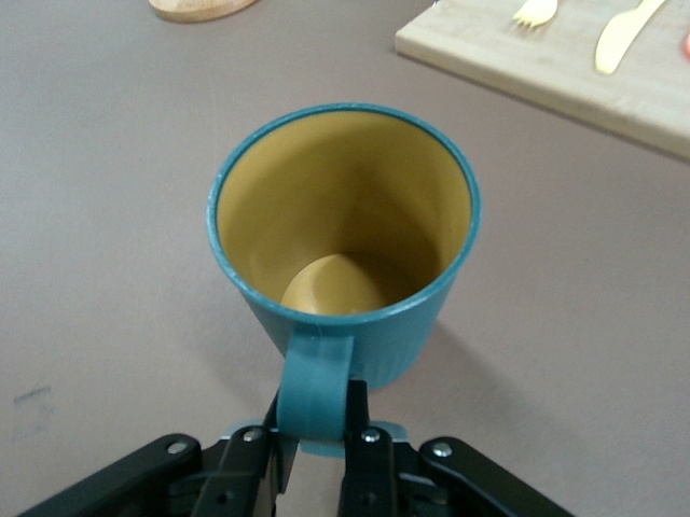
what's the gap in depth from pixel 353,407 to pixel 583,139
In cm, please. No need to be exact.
Looks like 15 cm.
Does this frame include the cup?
yes
